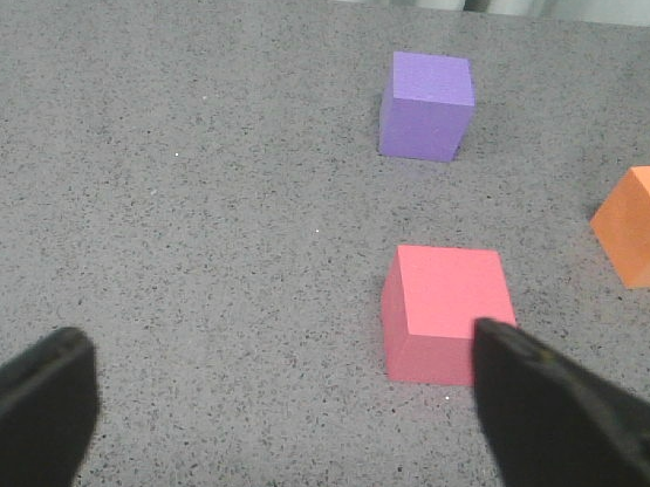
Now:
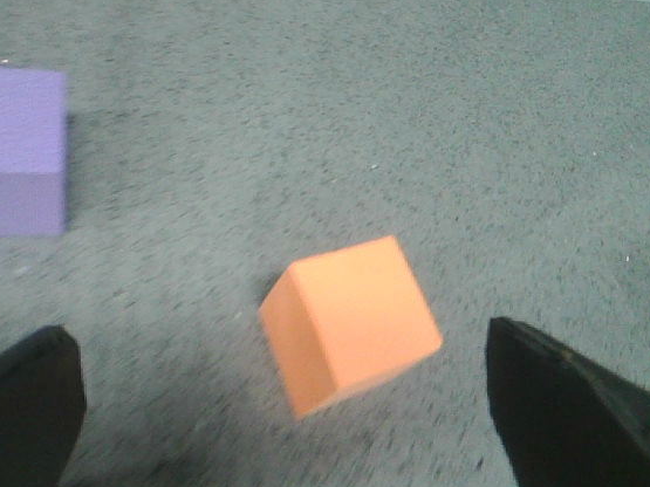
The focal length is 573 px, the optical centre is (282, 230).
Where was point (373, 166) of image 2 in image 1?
out of view
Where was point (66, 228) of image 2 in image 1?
[453, 159]
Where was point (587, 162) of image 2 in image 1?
out of view
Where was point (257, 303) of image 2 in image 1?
[588, 218]
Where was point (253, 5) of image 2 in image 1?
[569, 44]
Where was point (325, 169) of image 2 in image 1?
[635, 147]
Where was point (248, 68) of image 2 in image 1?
[569, 82]
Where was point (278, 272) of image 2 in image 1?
[602, 203]
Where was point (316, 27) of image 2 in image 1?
[621, 59]
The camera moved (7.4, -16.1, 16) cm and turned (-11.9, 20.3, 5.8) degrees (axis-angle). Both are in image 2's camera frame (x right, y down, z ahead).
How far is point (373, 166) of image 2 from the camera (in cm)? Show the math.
In image 1: out of view, so can't triangulate
Depth by eye ≈ 39.3 cm
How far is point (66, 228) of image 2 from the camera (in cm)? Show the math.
In image 1: (453, 159)
Lens distortion: small
Corrected for the turn = (453, 159) rotated by (11.9, -20.3, -5.8) degrees = (234, 30)
Parallax in y = 30 − 228 = -198 px
Pixels from centre = 30 − 230 = -200 px
Depth = (focal length × move down − pixels from centre × move ahead) ÷ parallax = (573 × (-16.1) − (-200) × 16) ÷ (-198) = (-9225.3 − (-3200)) ÷ (-198) = -6025.3 ÷ (-198) = 30.4 cm
